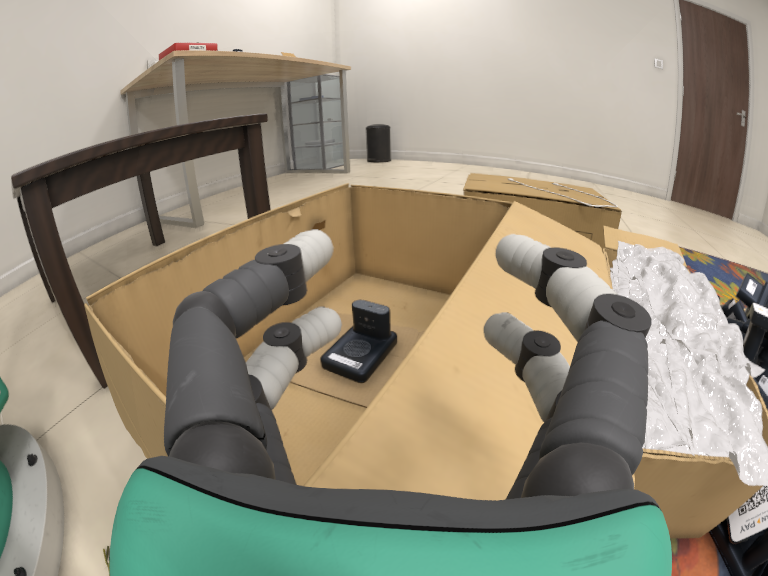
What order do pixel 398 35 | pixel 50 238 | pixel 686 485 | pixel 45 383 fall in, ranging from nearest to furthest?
pixel 686 485 → pixel 50 238 → pixel 45 383 → pixel 398 35

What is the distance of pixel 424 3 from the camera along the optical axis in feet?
7.62

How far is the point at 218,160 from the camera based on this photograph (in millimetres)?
2144

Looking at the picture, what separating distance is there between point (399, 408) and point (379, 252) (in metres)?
0.67

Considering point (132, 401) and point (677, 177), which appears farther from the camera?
point (677, 177)

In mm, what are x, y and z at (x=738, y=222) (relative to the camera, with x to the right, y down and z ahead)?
(3402, -629, 1774)

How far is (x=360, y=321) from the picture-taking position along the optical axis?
1.965 ft

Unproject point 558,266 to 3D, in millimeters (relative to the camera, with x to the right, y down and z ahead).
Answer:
(55, -7, 94)

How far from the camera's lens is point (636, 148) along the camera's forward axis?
2.12 m

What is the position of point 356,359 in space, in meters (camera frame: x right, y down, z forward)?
(-0.047, 0.122, 0.550)

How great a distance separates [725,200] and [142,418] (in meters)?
3.90

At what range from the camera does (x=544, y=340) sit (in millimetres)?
117

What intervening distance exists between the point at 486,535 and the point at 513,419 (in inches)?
7.62

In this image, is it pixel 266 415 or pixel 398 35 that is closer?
pixel 266 415

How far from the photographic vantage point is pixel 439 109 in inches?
111.23

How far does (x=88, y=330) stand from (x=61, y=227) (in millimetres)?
1510

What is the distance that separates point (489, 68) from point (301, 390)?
10.133ft

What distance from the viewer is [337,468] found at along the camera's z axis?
0.15 metres

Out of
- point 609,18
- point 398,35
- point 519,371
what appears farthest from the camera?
point 398,35

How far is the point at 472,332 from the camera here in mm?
257

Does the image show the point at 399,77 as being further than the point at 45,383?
Yes

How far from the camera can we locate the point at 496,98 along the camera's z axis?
253.7 centimetres

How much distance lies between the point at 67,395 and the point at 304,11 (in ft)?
11.48
